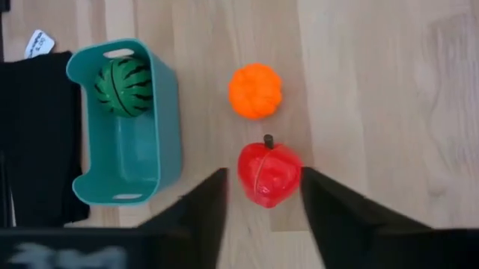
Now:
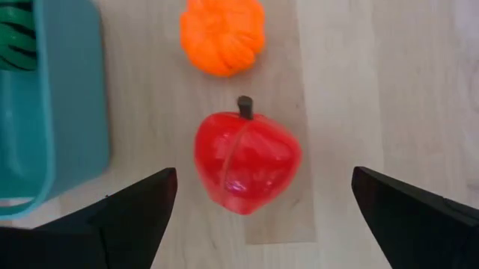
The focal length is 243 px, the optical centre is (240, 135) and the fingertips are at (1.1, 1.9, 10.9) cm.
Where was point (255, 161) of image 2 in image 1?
[274, 175]
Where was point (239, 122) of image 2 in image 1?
[264, 150]
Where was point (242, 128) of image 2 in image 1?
[266, 154]
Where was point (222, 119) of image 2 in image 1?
[254, 148]
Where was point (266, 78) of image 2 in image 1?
[284, 118]
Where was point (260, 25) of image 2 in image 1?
[278, 91]
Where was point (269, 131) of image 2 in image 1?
[283, 156]
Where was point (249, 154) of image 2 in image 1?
[271, 170]
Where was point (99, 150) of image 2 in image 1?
[176, 165]
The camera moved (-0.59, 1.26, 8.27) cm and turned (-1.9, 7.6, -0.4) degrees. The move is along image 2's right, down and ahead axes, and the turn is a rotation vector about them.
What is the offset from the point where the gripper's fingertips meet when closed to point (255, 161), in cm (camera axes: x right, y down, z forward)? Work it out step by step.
Same point in image 1: (274, 175)
Lens distortion: small
Without the rotation = (274, 175) rotated by (1.9, -7.6, 0.4) degrees = (241, 167)
Parallax in x = 241 - 255 = -14 px
Pixels from centre = 241 - 240 = 1 px
Depth = (focal length * move right - pixels from centre * move ahead) / parallax = (243 * (-0.59) - 1 * 8.27) / (-14) = (-143.37 - 8.27) / (-14) = -151.64 / (-14) = 10.8 cm
Right of the camera = (x - centre x) * depth / focal length = (255 - 240) * 10.8 / 243 = 0.7 cm
Down from the camera = (y - centre y) * depth / focal length = (161 - 135) * 10.8 / 243 = 1.2 cm
From the fingertips = (right, down, depth) - fingertips = (0.7, 1.2, 10.8) - (1.1, 1.9, 10.9) = (-0.4, -0.7, -0.1) cm
If I closed now, would that point be between the fingertips? yes
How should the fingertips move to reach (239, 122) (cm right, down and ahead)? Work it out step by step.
Same point in image 1: (264, 150)
Lens distortion: small
Without the rotation = (264, 150) rotated by (1.9, -7.6, 0.4) degrees = (232, 142)
Parallax in y = 142 - 122 = 20 px
Pixels from centre = 142 - 135 = 7 px
Depth = (focal length * move down - pixels from centre * move ahead) / parallax = (243 * 1.26 - 7 * 8.27) / 20 = (306.18 - 57.89) / 20 = 248.29 / 20 = 12.4 cm
Right of the camera = (x - centre x) * depth / focal length = (239 - 240) * 12.4 / 243 = -0.1 cm
Down from the camera = (y - centre y) * depth / focal length = (122 - 135) * 12.4 / 243 = -0.7 cm
From the fingertips = (right, down, depth) - fingertips = (-0.1, -0.7, 12.4) - (1.1, 1.9, 10.9) = (-1.2, -2.6, 1.5) cm
If I closed now, would that point be between the fingertips? no
